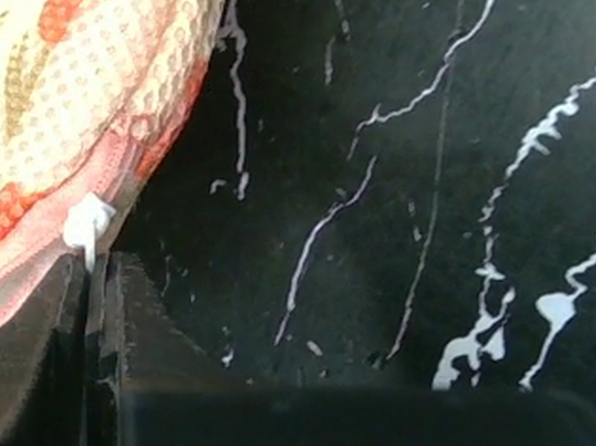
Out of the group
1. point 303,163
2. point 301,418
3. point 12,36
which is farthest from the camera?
point 303,163

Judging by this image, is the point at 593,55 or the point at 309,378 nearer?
the point at 593,55

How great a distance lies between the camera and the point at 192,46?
17.0 cm

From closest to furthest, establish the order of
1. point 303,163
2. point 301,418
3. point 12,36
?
1. point 301,418
2. point 12,36
3. point 303,163

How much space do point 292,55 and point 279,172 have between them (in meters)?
0.030

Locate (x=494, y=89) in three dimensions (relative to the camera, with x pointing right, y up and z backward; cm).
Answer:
(4.2, 3.0, -19.1)

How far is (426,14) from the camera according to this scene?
19.6 centimetres

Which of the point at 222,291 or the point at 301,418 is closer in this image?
the point at 301,418

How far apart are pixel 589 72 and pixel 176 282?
4.54 inches

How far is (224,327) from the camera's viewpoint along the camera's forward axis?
0.735ft

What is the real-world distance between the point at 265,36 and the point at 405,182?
0.052 m

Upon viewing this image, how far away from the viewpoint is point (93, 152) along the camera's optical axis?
0.537ft

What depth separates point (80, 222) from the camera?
5.64 inches

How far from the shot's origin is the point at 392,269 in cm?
20.4

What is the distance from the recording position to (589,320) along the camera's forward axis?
7.34 inches

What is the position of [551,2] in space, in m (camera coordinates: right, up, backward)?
(0.053, 0.047, -0.185)

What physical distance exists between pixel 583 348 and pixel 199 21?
106mm

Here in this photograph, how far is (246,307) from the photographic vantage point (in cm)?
22.1

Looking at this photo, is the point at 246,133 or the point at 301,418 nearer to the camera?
the point at 301,418

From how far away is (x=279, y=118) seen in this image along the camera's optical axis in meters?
0.214

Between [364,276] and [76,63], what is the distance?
87 millimetres

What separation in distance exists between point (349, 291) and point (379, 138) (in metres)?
0.038

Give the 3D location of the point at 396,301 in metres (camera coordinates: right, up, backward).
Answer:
(0.022, -0.018, -0.204)
